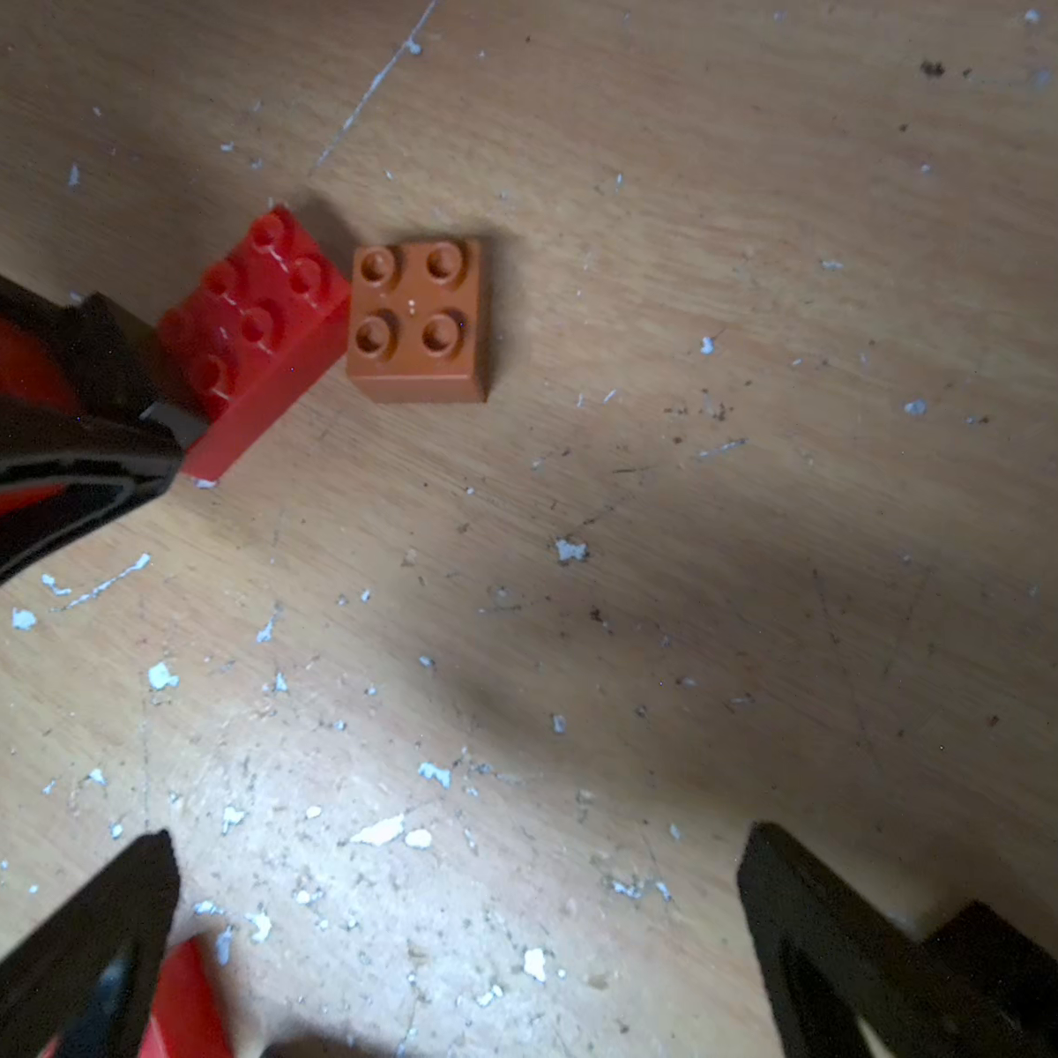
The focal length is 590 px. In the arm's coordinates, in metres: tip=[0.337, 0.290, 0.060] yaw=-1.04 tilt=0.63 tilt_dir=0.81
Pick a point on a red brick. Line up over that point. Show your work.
Red brick: at (260, 320)
Spot straight below the gripper: (487, 775)
Offset right in the image: about -0.051 m
Offset up in the image: about 0.101 m
Image right, in the arm's axes = (cos(yaw), sin(yaw)) = (cos(-1.04), sin(-1.04)) = (0.506, -0.862)
Image up, in the arm's axes = (-sin(yaw), cos(yaw)) = (0.862, 0.506)
Move = offset right * image right + offset up * image up = -0.051 * (0.506, -0.862) + 0.101 * (0.862, 0.506) = (0.061, 0.095) m
Target = tip + move = (0.337, 0.290) + (0.061, 0.095) = (0.398, 0.385) m
Length of the move = sqrt(0.061^2 + 0.095^2) = 0.113 m
Lined up before moving (within 0.02 m)? 0.113 >= 0.02, so no
